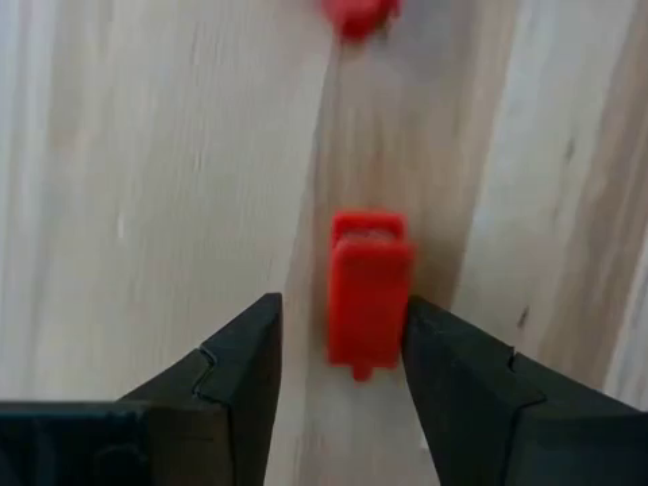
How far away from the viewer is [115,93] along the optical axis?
110mm

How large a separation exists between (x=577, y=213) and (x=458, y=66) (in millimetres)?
48

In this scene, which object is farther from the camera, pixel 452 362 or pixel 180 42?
pixel 180 42

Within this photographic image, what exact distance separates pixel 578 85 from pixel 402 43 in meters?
0.045

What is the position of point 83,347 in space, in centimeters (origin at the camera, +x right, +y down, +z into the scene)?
(-6.6, 2.9, 11.6)

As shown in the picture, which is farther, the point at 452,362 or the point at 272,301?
the point at 272,301

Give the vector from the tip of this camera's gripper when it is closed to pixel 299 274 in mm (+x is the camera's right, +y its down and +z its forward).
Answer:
(-11, -12, 5)

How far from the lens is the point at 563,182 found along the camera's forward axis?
0.373ft

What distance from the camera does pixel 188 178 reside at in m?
0.112

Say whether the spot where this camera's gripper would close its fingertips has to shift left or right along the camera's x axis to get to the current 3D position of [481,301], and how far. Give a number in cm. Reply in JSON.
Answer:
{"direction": "right", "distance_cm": 3.6}

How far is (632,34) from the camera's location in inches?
4.37

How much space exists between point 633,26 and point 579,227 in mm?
51

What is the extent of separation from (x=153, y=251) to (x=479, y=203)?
8.6 centimetres

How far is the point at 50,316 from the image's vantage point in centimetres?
11.5

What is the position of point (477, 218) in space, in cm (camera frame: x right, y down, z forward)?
(3.9, -0.6, 11.4)

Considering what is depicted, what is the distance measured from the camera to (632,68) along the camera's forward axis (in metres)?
0.112

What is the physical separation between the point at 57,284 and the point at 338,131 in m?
0.085

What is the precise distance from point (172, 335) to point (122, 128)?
0.056 meters

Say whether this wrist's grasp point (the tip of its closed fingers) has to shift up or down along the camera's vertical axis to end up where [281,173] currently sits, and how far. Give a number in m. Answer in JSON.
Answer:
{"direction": "up", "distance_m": 0.038}

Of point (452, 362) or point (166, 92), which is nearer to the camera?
point (452, 362)

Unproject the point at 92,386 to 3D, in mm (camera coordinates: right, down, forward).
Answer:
(-64, 40, 117)

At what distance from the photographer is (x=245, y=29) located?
109mm

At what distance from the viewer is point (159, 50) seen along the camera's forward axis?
0.359 feet

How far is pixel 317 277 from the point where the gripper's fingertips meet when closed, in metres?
0.014

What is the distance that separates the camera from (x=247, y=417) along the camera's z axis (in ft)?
0.224
